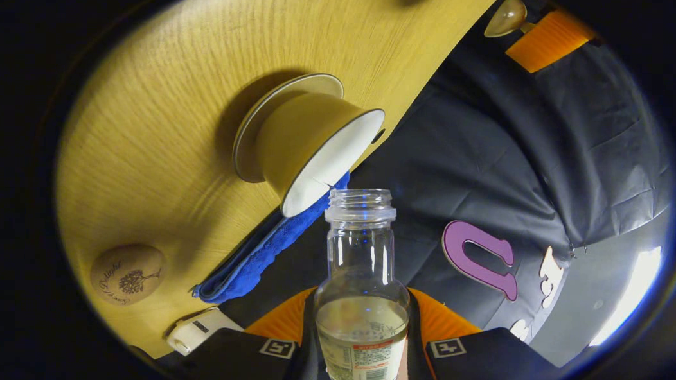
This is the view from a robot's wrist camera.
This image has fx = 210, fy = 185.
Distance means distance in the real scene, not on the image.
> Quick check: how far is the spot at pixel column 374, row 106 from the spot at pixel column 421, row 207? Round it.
0.45 m
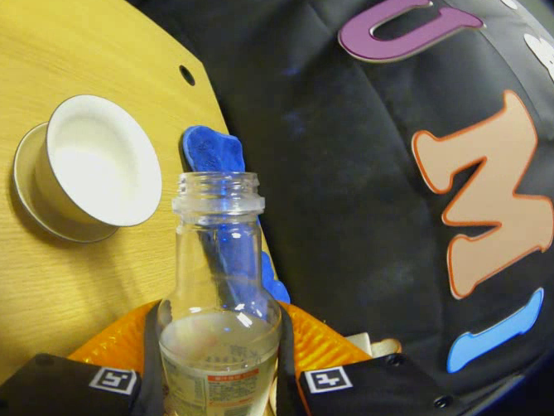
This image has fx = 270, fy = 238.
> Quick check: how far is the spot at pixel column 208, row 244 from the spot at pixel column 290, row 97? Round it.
0.55 m
